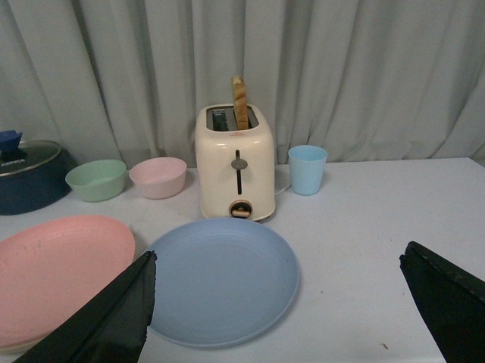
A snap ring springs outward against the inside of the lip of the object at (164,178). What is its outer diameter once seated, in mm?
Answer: 102
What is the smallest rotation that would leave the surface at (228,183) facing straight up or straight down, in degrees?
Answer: 88
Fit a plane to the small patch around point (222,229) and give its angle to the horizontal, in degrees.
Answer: 49
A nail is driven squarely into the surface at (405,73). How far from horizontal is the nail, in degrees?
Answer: 4
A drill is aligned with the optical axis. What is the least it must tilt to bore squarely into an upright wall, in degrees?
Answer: 30
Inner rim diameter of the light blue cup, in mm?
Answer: 73
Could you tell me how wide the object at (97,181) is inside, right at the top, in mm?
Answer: 105
